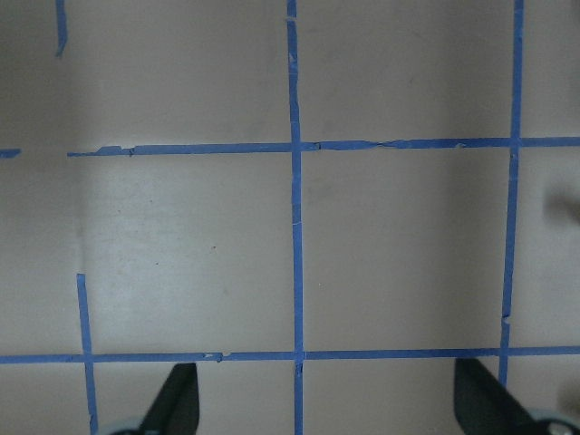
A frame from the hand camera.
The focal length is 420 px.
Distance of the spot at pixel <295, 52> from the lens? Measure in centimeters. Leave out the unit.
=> 44.7
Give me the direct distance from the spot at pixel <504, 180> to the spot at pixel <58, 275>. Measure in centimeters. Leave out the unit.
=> 51.1
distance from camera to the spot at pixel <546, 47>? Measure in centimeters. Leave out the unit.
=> 44.4
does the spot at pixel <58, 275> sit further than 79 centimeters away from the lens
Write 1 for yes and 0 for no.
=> 0
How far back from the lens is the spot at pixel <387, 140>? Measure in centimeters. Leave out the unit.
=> 45.8
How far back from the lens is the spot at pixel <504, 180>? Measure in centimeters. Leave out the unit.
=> 46.3
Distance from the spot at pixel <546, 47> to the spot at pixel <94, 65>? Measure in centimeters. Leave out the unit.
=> 48.0
